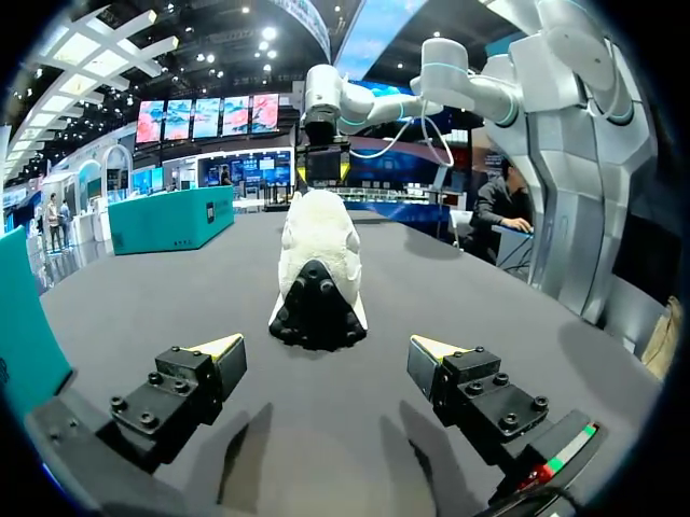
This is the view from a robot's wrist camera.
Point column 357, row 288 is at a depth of 0.200 m.
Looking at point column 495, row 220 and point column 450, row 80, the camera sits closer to point column 450, row 80.
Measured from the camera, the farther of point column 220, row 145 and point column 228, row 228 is point column 220, row 145.
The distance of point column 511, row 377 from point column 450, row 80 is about 0.571 m.
